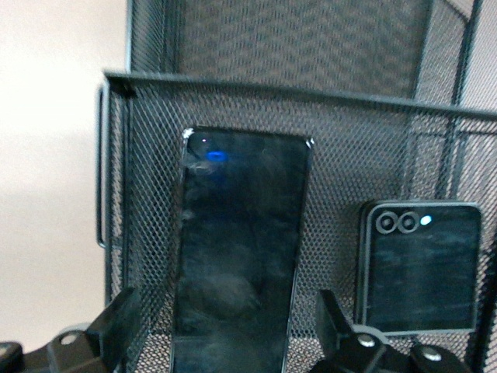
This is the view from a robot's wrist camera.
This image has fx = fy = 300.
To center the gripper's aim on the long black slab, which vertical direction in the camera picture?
up
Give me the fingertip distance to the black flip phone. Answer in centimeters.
11.3 centimetres
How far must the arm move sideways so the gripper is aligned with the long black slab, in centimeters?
0.3 centimetres to the right
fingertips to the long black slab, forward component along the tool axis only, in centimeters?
1.1 centimetres
